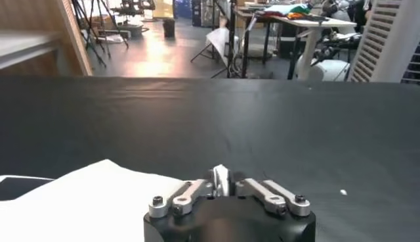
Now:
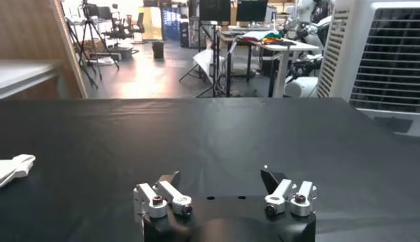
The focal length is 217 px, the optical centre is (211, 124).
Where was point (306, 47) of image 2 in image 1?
[341, 23]
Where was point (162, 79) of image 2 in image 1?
[173, 59]
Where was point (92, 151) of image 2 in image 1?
[76, 151]
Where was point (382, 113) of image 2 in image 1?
out of view
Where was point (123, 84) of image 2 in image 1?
[132, 63]
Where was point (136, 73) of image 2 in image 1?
[146, 52]
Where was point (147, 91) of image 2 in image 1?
[157, 71]
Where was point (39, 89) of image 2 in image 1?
[37, 64]
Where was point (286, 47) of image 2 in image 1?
[317, 23]
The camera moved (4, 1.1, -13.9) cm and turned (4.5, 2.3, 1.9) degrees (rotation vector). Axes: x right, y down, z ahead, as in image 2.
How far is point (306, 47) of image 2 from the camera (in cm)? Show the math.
In image 1: (341, 23)
Lens distortion: small
Corrected for the turn = (341, 23) rotated by (-4.5, -2.3, -1.9) degrees = (323, 41)
Disparity in x = 323 - 306 = 17 px
Pixels from centre = 323 - 211 = 112 px
Depth = (focal length · move right - pixels from centre · move ahead) / disparity = (217 · 4 - 112 · (-13.9)) / 17 = (868 - (-1556.8)) / 17 = 2424.8 / 17 = 142.6 cm
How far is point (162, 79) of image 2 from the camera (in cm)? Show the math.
In image 1: (173, 59)
Lens distortion: small
Corrected for the turn = (173, 59) rotated by (-4.5, -2.3, -1.9) degrees = (163, 78)
Disparity in x = 163 - 162 = 1 px, too small to triangulate
Estimated depth ≈ 355.2 cm
